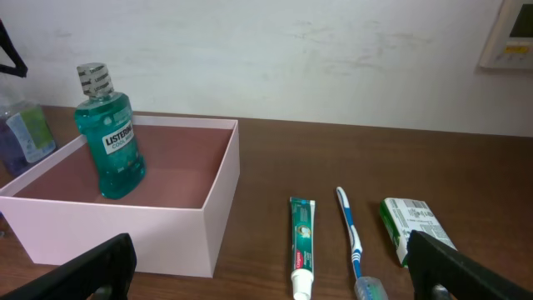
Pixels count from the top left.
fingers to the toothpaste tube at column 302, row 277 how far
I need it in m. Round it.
0.19 m
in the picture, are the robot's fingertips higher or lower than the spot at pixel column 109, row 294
higher
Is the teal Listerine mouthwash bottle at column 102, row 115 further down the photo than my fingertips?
no
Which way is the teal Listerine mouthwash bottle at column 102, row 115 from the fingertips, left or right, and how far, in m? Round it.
0.19 m left
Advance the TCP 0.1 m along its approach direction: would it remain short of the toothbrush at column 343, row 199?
yes
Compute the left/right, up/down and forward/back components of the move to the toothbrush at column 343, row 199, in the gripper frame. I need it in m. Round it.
0.11 m right, then 0.14 m down, then 0.24 m forward
